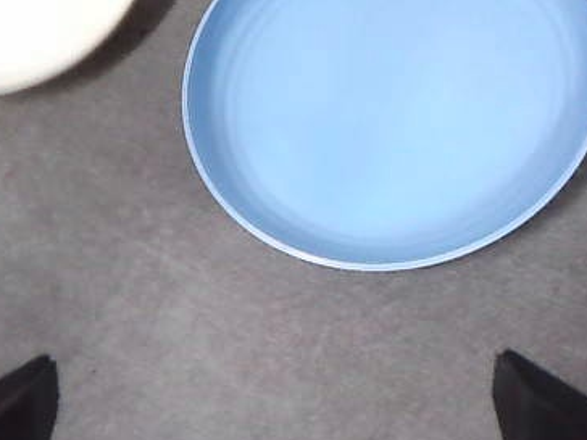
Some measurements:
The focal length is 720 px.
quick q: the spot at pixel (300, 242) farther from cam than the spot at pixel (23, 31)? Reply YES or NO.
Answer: NO
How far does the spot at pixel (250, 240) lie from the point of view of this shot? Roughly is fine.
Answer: 359 mm
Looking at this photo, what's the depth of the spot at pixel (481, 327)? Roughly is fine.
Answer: 322 mm
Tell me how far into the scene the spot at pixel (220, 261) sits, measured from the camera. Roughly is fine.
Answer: 358 mm
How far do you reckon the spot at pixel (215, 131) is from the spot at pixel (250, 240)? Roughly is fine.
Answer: 59 mm
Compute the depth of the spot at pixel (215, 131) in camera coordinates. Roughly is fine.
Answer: 366 mm
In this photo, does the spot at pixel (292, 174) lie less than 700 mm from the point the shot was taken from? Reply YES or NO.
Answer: YES
